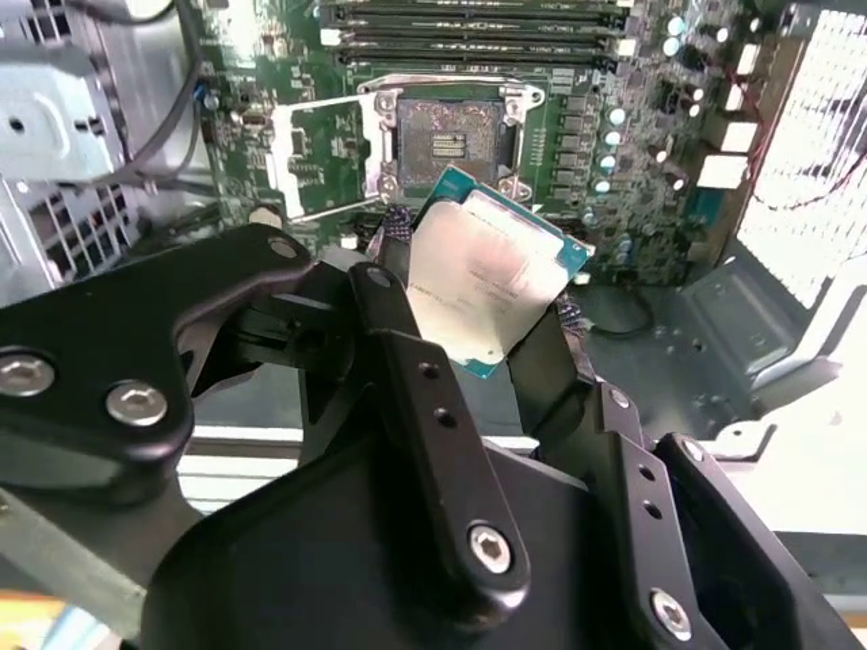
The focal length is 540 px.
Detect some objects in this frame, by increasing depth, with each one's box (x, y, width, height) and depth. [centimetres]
1. black cable: [85, 0, 118, 186], 25.6 cm
2. green motherboard: [200, 0, 541, 284], 29.9 cm
3. black cable: [589, 287, 67, 53], 32.3 cm
4. black cable: [156, 179, 62, 19], 34.6 cm

